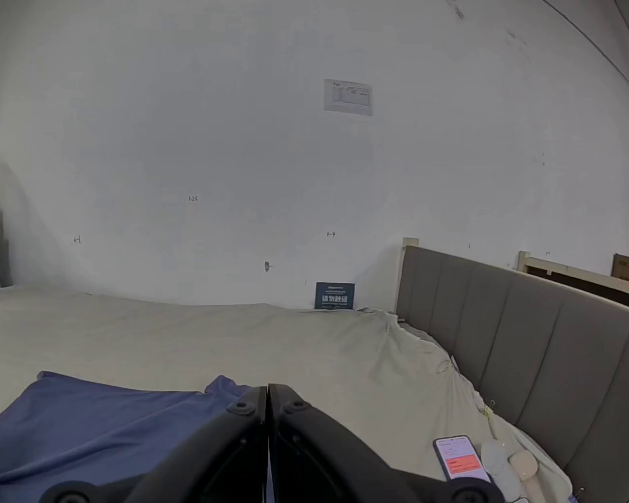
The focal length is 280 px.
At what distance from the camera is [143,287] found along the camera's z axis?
44.24 inches

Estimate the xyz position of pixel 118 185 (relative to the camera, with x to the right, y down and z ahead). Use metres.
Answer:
(-0.892, -0.323, 1.058)

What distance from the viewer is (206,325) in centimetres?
88.2

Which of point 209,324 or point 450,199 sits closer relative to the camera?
point 209,324

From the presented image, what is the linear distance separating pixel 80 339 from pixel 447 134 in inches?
67.63

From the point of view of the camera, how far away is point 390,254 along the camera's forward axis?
1263 mm

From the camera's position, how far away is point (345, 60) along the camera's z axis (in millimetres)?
1131

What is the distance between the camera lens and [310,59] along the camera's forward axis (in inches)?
43.72

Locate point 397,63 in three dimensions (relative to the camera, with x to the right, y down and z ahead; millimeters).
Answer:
(439, -923, 1161)

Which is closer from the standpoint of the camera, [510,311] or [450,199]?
[510,311]

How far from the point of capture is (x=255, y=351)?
74.2 centimetres

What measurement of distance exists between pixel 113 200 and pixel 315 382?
3.859 ft

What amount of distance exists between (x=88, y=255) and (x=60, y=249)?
0.21m

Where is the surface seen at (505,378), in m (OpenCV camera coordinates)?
(0.431, 0.266, 0.486)

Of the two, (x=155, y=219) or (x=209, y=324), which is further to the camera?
(x=155, y=219)

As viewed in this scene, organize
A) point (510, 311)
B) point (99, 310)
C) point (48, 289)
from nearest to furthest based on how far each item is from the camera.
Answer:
point (510, 311), point (99, 310), point (48, 289)

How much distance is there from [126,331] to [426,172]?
4.576 ft

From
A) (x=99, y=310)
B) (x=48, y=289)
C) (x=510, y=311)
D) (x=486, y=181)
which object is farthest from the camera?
(x=486, y=181)

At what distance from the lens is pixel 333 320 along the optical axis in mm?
1048

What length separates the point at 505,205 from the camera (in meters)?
1.32

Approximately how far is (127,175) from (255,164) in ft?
1.99

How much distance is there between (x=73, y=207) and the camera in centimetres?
102.8

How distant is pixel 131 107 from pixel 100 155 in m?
0.28
